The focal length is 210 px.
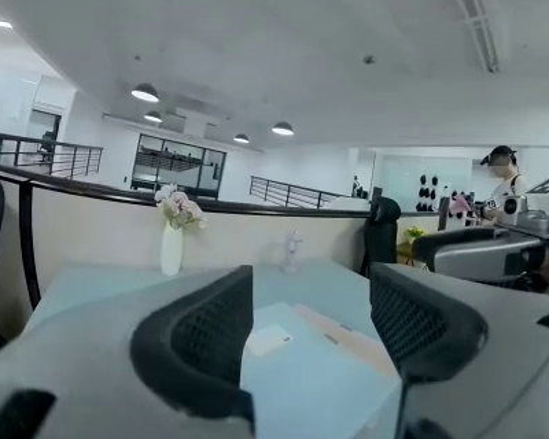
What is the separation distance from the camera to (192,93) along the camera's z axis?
15.718ft

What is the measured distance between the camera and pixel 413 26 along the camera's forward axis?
1563mm

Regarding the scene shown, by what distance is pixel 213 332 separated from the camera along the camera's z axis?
0.078 meters

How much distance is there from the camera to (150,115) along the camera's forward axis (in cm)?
510.1

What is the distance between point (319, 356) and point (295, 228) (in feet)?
2.201

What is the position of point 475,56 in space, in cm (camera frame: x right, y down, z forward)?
(299.0, -225.2, 153.3)

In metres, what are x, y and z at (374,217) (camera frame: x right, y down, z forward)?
(0.612, 0.007, 1.202)

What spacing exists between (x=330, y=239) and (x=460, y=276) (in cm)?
110.0

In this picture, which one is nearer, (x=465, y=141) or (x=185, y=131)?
(x=465, y=141)

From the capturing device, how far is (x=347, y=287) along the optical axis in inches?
34.40

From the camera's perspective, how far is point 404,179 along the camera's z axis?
4.818 metres

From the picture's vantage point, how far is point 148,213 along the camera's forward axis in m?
0.707

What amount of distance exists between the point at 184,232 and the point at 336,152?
4934 mm

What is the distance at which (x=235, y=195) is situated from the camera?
7906 millimetres

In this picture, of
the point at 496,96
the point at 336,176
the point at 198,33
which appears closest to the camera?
the point at 496,96

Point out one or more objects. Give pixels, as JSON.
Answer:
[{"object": "blue folder", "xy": [312, 379]}]

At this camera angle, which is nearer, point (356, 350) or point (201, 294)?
point (201, 294)

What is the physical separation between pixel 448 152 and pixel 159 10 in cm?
644.7
